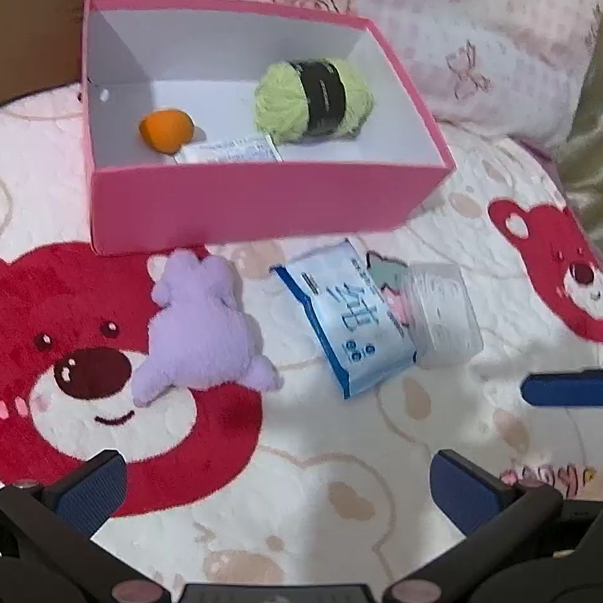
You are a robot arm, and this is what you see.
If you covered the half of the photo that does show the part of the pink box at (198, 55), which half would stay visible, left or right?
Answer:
right
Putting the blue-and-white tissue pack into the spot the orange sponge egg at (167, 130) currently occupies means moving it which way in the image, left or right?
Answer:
left
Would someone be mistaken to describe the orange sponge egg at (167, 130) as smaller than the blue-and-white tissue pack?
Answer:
no
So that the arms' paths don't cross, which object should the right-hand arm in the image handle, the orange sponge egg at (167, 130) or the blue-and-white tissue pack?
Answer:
the blue-and-white tissue pack
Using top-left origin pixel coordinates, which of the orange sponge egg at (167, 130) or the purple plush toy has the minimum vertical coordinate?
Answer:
the orange sponge egg
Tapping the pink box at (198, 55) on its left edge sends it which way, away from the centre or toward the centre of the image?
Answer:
toward the centre
